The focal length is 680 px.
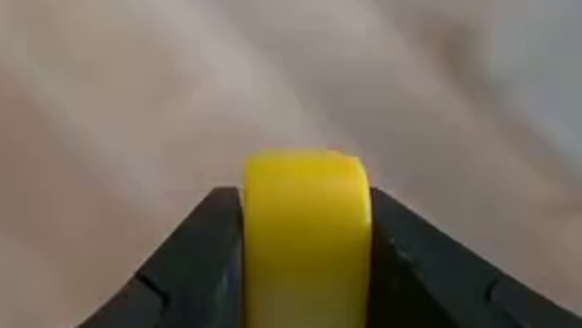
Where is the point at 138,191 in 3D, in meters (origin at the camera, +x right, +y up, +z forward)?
(-0.043, -0.007, 0.188)

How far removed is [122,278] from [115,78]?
5.7cm

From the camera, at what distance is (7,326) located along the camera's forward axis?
170mm

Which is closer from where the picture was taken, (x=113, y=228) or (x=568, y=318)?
(x=568, y=318)

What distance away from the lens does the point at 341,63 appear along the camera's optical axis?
0.22 meters

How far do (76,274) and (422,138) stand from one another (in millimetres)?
113

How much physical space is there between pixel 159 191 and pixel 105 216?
0.054 ft

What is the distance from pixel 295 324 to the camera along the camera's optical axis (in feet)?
0.31

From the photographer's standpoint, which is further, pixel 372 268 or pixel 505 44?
pixel 505 44

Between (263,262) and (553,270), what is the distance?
0.16 meters

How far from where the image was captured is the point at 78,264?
179 mm

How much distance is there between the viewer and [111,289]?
0.18m

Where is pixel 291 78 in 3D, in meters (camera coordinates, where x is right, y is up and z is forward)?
(0.000, 0.027, 0.210)

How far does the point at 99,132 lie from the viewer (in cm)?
18.8

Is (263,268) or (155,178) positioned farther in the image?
(155,178)

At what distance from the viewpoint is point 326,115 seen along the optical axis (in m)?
0.21

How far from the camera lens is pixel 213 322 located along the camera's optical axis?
67mm

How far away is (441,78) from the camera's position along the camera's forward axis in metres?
0.23

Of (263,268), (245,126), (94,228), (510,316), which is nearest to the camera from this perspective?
(510,316)

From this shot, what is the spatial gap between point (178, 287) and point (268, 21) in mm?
152

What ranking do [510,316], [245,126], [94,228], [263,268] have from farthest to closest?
1. [245,126]
2. [94,228]
3. [263,268]
4. [510,316]

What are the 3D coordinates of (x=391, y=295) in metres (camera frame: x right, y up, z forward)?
(0.012, -0.016, 0.084)

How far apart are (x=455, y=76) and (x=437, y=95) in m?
0.01
